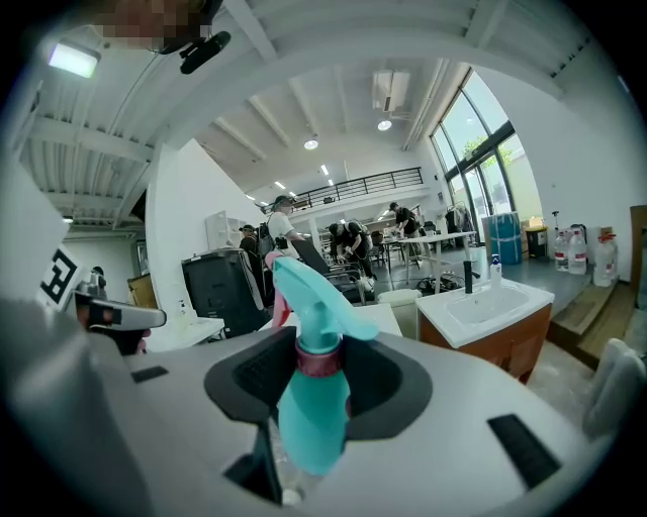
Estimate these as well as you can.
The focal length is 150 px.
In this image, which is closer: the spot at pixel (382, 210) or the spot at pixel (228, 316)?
The spot at pixel (228, 316)
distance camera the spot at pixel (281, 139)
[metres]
Approximately 5.16 metres
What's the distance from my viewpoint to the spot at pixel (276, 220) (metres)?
Approximately 1.53 metres
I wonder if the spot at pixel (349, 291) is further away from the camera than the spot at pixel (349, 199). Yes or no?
No
